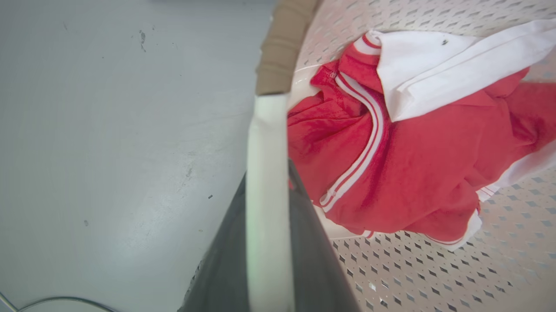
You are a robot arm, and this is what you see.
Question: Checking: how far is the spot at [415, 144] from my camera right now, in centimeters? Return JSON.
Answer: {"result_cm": 19.6}

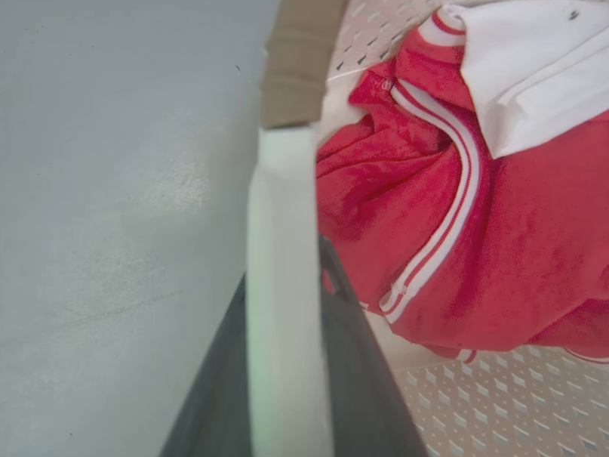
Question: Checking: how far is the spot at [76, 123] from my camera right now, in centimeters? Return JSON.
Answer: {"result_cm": 21.9}

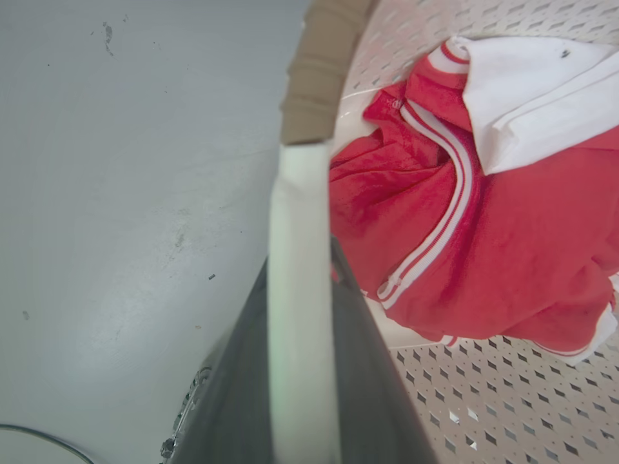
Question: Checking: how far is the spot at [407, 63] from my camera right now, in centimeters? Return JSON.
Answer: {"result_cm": 19.7}

